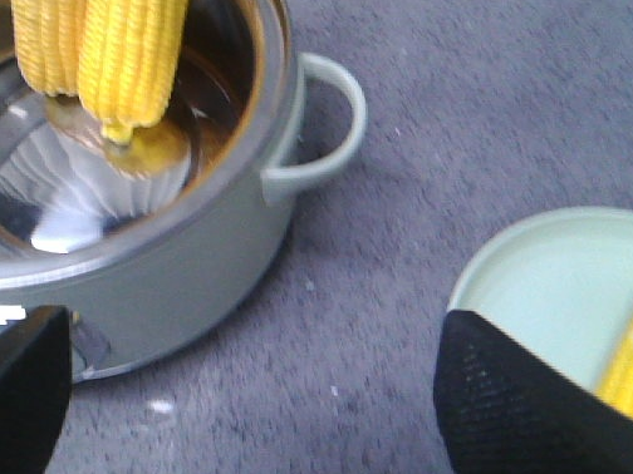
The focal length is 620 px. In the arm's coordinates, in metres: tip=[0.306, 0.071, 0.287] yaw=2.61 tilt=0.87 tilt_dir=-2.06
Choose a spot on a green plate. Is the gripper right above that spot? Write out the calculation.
Green plate: pixel (563, 280)
Going straight down, the gripper lands at: (271, 471)
Offset right in the picture ≈ 0.166 m
Offset up in the picture ≈ 0.101 m
Picture right, in the arm's axes = (cos(yaw), sin(yaw)) = (cos(2.61), sin(2.61)) = (-0.862, 0.507)
Picture up, in the arm's axes = (-sin(yaw), cos(yaw)) = (-0.507, -0.862)
Move = offset right × picture right + offset up × picture up = 0.166 × (-0.862, 0.507) + 0.101 × (-0.507, -0.862) = (-0.194, -0.003) m
Target = tip + move = (0.306, 0.071) + (-0.194, -0.003) = (0.112, 0.068) m
Length of the move = √((-0.194)² + (-0.003)²) = 0.194 m
Lined up (within 0.02 m)? 0.194 ≥ 0.02, so no
